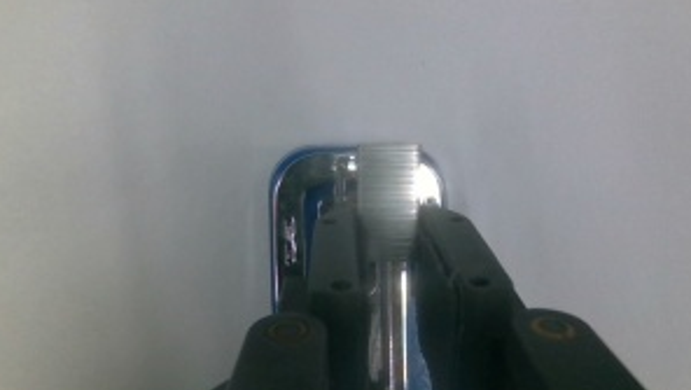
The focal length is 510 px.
[request] Is it more than 100 mm from the camera to point (262, 117)?
(1) No
(2) Yes
[reply] (2) Yes
[request] Need to know if point (563, 374) is further from the camera than point (136, 106).
(1) No
(2) Yes
[reply] (1) No
[request] How far would I have to move to get from point (631, 164) to point (297, 96) in a straight line?
(1) 181 mm
(2) 116 mm
[reply] (2) 116 mm
[request] From the camera's viewpoint, is point (631, 164) closer in than point (451, 346)?
(1) No
(2) Yes
[reply] (1) No
[request] How far into the scene is point (255, 286), counting from the camera?
(1) 169 mm
(2) 86 mm
[reply] (1) 169 mm
[request] What is the depth value of point (297, 96)?
(1) 118 mm
(2) 80 mm
(3) 255 mm
(4) 174 mm
[reply] (4) 174 mm
[request] I'd like to know the distance between point (255, 286) and point (451, 346).
(1) 58 mm
(2) 191 mm
(3) 105 mm
[reply] (3) 105 mm
